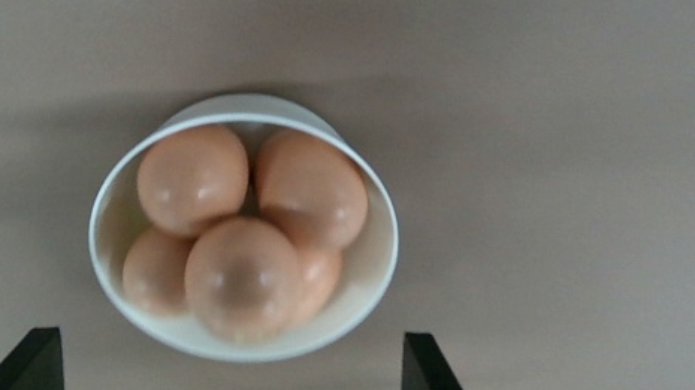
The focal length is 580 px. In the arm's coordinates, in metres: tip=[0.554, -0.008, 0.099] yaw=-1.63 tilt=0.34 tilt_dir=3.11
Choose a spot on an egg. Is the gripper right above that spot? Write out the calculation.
Egg: at (193, 172)
Going straight down, the gripper lands at: (242, 250)
Gap right in the picture ≈ -0.017 m
Gap up in the picture ≈ 0.022 m
Picture right, in the arm's axes = (cos(yaw), sin(yaw)) = (cos(-1.63), sin(-1.63)) = (-0.059, -0.998)
Picture up, in the arm's axes = (-sin(yaw), cos(yaw)) = (0.998, -0.059)
Move = gap right × picture right + gap up × picture up = -0.017 × (-0.059, -0.998) + 0.022 × (0.998, -0.059) = (0.023, 0.016) m
Target = tip + move = (0.554, -0.008) + (0.023, 0.016) = (0.577, 0.008) m
Distance to move = √(0.023² + 0.016²) = 0.028 m
Lined up (within 0.02 m)? 0.028 ≥ 0.02, so no
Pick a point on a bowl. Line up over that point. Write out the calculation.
Bowl: at (253, 115)
Going straight down, the gripper lands at: (242, 250)
Gap right in the picture ≈ 0.005 m
Gap up in the picture ≈ 0.038 m
Picture right, in the arm's axes = (cos(yaw), sin(yaw)) = (cos(-1.63), sin(-1.63)) = (-0.059, -0.998)
Picture up, in the arm's axes = (-sin(yaw), cos(yaw)) = (0.998, -0.059)
Move = gap right × picture right + gap up × picture up = 0.005 × (-0.059, -0.998) + 0.038 × (0.998, -0.059) = (0.038, -0.007) m
Target = tip + move = (0.554, -0.008) + (0.038, -0.007) = (0.592, -0.015) m
Distance to move = √(0.038² + (-0.007)²) = 0.039 m
Lined up already (within 0.02 m)? 0.039 ≥ 0.02, so no
